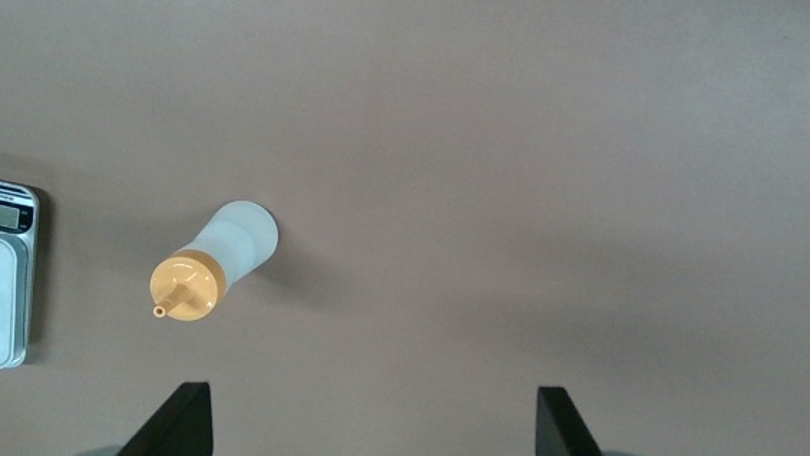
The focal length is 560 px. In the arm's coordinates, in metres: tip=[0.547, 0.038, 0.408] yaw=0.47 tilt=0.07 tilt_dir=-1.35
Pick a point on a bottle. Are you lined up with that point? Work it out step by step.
Bottle: at (189, 283)
Going straight down, the gripper lands at: (407, 181)
Offset right in the picture ≈ -0.164 m
Offset up in the picture ≈ -0.051 m
Picture right, in the arm's axes = (cos(yaw), sin(yaw)) = (cos(0.47), sin(0.47)) = (0.892, 0.453)
Picture up, in the arm's axes = (-sin(yaw), cos(yaw)) = (-0.453, 0.892)
Move = offset right × picture right + offset up × picture up = -0.164 × (0.892, 0.453) + (-0.051) × (-0.453, 0.892) = (-0.123, -0.120) m
Goal = tip + move = (0.547, 0.038) + (-0.123, -0.120) = (0.424, -0.082) m
Length of the move = √((-0.123)² + (-0.120)²) = 0.172 m
Lined up (within 0.02 m)? 0.172 ≥ 0.02, so no
